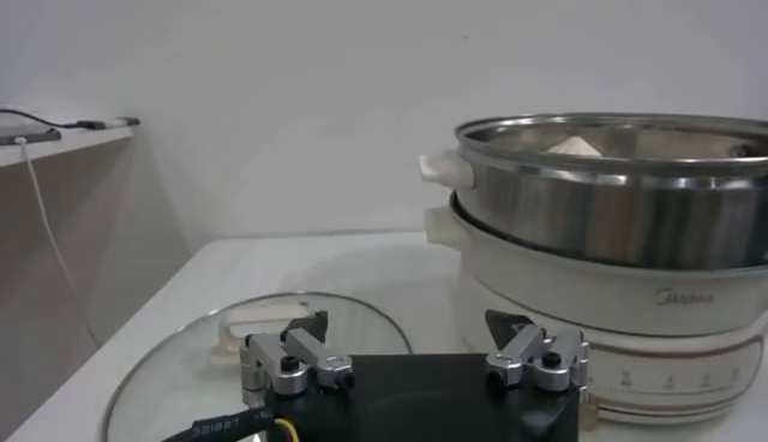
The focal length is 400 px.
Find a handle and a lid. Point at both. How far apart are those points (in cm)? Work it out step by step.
Handle: at (447, 169), depth ≈ 34.6 cm
Lid: at (180, 387), depth ≈ 37.5 cm
Offset in the image plane ≈ 32.3 cm
Depth offset = 37.5 − 34.6 = 2.9 cm
Total distance = √(offset in the image plane² + depth offset²) = √(32.3² + 2.9²) = 32.4 cm
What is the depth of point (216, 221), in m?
0.719
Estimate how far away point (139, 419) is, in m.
0.342
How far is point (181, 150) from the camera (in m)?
0.674
